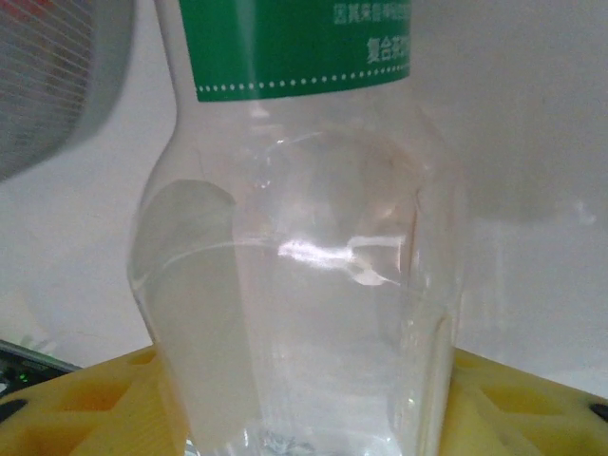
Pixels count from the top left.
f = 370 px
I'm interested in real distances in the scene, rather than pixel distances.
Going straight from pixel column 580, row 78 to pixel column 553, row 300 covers 0.067 meters.
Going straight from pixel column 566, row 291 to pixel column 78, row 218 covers 0.232 meters.
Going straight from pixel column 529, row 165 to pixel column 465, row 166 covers 0.016 meters.
